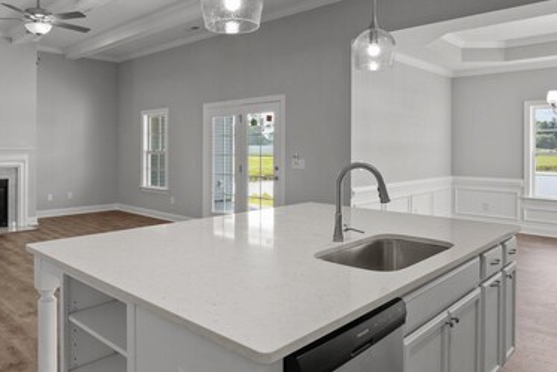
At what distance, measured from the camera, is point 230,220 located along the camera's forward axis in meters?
2.68

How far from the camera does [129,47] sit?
7449 mm

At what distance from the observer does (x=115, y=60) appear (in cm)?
836

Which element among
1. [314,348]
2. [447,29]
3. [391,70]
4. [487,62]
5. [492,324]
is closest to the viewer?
[314,348]

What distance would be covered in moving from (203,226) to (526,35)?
5.98 metres

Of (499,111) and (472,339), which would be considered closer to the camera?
(472,339)

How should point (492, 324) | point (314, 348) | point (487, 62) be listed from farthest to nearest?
point (487, 62) → point (492, 324) → point (314, 348)

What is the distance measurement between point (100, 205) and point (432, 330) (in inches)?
309

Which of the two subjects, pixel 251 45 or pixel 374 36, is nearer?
pixel 374 36

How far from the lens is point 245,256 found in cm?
187

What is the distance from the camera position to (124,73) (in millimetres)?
8341

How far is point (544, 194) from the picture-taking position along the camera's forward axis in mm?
7246

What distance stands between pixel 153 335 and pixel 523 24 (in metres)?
6.13

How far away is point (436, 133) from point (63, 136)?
21.5 feet

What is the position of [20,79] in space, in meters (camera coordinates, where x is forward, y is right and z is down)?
(6.72, -4.20, -1.72)

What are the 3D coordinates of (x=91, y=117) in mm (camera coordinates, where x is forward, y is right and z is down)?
(8220, -3646, -1346)

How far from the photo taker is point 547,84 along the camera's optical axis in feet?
23.0

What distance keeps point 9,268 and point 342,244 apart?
4058mm

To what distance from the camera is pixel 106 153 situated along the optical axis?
27.9ft

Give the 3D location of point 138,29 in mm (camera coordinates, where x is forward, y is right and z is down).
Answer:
(6082, -2045, -2280)

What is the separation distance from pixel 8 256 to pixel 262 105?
144 inches

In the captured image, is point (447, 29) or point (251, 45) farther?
point (251, 45)

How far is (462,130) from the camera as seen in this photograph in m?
7.84
